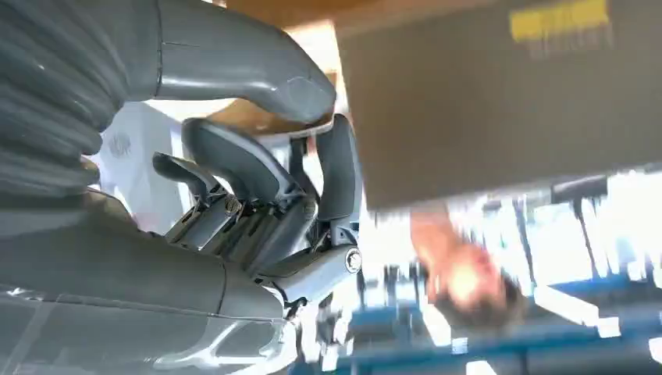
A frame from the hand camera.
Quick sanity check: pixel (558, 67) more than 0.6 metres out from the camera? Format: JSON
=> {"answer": false}
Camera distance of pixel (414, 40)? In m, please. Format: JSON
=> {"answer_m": 0.288}
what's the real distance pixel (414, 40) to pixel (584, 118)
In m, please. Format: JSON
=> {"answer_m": 0.142}
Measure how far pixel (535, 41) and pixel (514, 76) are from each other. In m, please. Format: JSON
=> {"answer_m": 0.040}
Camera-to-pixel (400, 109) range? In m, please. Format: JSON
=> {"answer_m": 0.261}
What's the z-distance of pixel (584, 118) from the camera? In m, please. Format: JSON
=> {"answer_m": 0.233}
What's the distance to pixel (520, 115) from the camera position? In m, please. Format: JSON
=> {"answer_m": 0.243}
